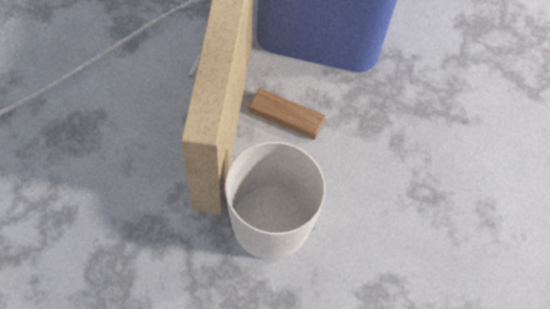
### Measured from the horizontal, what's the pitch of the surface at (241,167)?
87°

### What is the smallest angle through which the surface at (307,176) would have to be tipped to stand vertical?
3°

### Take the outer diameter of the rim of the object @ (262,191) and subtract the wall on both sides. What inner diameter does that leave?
0.066 metres

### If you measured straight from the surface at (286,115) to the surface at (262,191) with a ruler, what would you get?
0.067 metres

